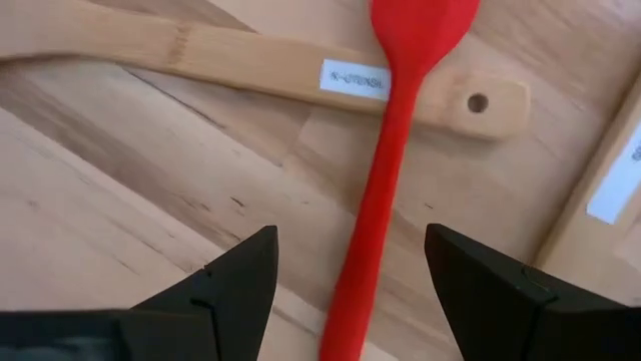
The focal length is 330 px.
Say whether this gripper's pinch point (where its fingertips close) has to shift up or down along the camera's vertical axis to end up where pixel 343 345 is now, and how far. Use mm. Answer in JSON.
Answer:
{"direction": "down", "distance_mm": 52}

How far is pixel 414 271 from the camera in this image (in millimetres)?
142

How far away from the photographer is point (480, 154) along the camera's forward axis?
0.136 m

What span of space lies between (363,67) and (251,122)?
54 millimetres

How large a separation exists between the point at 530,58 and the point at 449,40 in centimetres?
3.6

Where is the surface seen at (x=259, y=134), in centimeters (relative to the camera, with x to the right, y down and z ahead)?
(-2.9, -2.1, 14.7)

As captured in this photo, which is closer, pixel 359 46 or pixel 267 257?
pixel 267 257

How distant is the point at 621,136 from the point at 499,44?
5.8cm

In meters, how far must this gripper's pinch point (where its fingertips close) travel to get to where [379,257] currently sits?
0.032

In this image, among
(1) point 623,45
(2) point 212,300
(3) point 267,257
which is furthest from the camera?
(1) point 623,45

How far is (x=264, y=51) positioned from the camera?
0.452 feet

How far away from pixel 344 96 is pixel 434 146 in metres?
0.044

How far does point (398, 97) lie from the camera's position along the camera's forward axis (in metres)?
0.128

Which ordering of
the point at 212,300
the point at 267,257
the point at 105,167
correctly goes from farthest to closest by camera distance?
the point at 105,167
the point at 267,257
the point at 212,300

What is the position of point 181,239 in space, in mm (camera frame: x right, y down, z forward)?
(-68, 27, 154)

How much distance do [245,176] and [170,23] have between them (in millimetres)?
73

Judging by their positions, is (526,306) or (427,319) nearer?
(526,306)

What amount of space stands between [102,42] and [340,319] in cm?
16.1

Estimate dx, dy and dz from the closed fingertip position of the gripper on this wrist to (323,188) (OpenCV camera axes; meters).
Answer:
(-0.012, -0.016, 0.036)

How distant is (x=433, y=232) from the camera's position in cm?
10.2

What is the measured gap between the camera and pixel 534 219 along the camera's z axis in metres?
0.134

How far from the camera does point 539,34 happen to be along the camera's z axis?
129 millimetres

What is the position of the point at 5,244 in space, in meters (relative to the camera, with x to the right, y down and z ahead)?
(-0.159, 0.031, 0.160)

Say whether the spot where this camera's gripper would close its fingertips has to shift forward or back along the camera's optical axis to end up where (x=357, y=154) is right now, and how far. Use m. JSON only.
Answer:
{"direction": "forward", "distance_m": 0.033}

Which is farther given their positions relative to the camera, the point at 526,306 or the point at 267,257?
the point at 267,257

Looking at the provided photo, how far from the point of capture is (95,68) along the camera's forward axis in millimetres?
151

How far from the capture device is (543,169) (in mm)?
133
